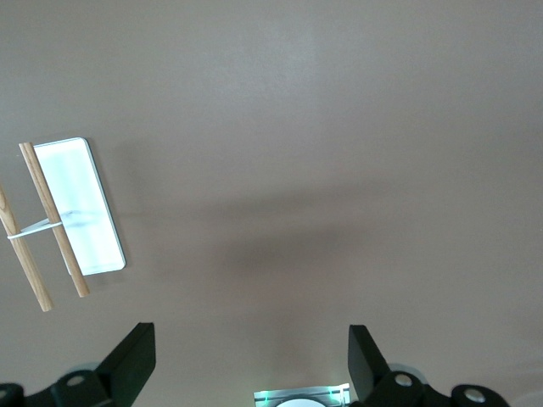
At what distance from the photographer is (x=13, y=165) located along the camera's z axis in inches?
21.82

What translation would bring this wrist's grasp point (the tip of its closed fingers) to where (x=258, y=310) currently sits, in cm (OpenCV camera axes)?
(-2.0, 13.6, 46.6)

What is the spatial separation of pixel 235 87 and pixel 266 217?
0.723 feet

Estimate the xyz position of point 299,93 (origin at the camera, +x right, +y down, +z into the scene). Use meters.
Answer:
(0.039, -0.180, 0.520)

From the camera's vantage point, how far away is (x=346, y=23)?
1.613 feet

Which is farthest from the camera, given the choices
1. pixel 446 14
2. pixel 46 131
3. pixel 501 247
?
pixel 501 247

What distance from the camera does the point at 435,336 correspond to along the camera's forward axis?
0.642 metres

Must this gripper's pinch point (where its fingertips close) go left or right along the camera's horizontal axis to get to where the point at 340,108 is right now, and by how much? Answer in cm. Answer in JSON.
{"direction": "right", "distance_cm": 11.7}

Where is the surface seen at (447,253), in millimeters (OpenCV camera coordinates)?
(315, 83, 593)

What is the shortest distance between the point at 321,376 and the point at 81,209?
0.562m

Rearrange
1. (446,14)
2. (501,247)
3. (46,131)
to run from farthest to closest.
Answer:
(501,247)
(46,131)
(446,14)

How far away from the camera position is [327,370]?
26.27 inches

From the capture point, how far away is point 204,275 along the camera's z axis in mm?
610

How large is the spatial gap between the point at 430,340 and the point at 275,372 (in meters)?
0.317

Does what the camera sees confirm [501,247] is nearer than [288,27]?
No

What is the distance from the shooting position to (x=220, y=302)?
0.625 metres

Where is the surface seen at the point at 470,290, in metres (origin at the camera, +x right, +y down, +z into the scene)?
(0.370, 0.157, 0.614)

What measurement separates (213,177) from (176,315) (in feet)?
0.935

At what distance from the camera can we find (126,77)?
0.515 metres

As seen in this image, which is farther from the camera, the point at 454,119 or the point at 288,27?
the point at 454,119

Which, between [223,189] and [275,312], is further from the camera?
[275,312]

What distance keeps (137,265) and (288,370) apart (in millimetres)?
368

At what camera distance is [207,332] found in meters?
0.644

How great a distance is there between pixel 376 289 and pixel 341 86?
369mm

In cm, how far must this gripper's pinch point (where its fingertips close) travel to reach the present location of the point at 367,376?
6.4

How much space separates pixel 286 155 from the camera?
547mm

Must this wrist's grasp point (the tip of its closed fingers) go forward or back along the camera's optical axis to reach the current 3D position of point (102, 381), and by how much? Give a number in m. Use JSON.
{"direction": "back", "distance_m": 0.053}
